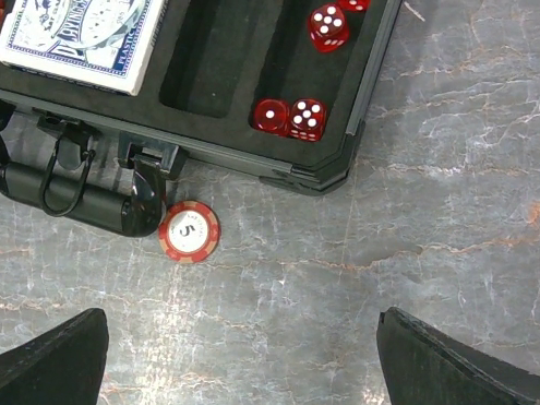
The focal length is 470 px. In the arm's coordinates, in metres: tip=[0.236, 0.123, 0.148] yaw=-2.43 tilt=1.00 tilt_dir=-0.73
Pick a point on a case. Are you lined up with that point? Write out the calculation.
Case: pixel (237, 57)
Spot straight below the gripper: (289, 314)
Gap right in the image ≈ -0.024 m
Gap up in the image ≈ 0.146 m
Image right, in the arm's axes = (cos(yaw), sin(yaw)) = (cos(-2.43), sin(-2.43)) = (-0.757, -0.653)
Image up, in the arm's axes = (-sin(yaw), cos(yaw)) = (0.653, -0.757)
Move = gap right × image right + gap up × image up = -0.024 × (-0.757, -0.653) + 0.146 × (0.653, -0.757) = (0.114, -0.095) m
New position = tip + move = (0.236, 0.123) + (0.114, -0.095) = (0.350, 0.028) m
Length of the move = √(0.114² + (-0.095)²) = 0.148 m
Lined up (within 0.02 m)? 0.148 ≥ 0.02, so no
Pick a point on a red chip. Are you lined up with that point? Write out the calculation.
Red chip: pixel (189, 229)
Spot straight below the gripper: (289, 314)
Gap right in the image ≈ -0.064 m
Gap up in the image ≈ 0.053 m
Image right, in the arm's axes = (cos(yaw), sin(yaw)) = (cos(-2.43), sin(-2.43)) = (-0.757, -0.653)
Image up, in the arm's axes = (-sin(yaw), cos(yaw)) = (0.653, -0.757)
Move = gap right × image right + gap up × image up = -0.064 × (-0.757, -0.653) + 0.053 × (0.653, -0.757) = (0.083, 0.002) m
New position = tip + move = (0.236, 0.123) + (0.083, 0.002) = (0.319, 0.125) m
Length of the move = √(0.083² + 0.002²) = 0.083 m
Lined up (within 0.02 m)? 0.083 ≥ 0.02, so no
